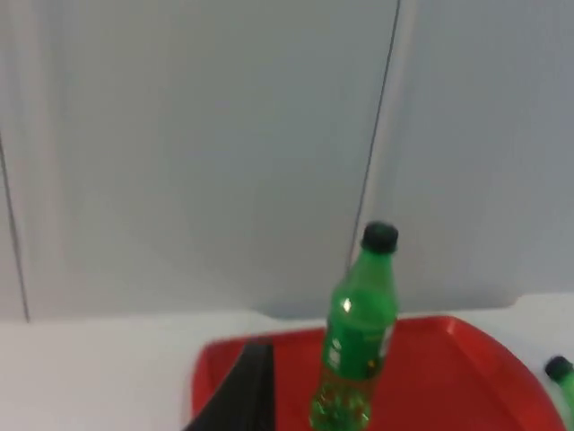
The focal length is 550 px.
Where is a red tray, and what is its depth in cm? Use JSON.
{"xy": [451, 379], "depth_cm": 65.3}
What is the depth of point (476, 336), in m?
0.699
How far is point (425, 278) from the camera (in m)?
0.766
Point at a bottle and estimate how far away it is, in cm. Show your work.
Location: (363, 310)
Edges: (327, 322), (390, 334)
Apparent size = sqrt((390 - 327)**2 + (334 - 322)**2) = 64 px
Physical size ~ 5.6 cm
Depth = focal length * physical size / apparent size = 550 * 5.6 / 64 = 48.1 cm
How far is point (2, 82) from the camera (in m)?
0.501
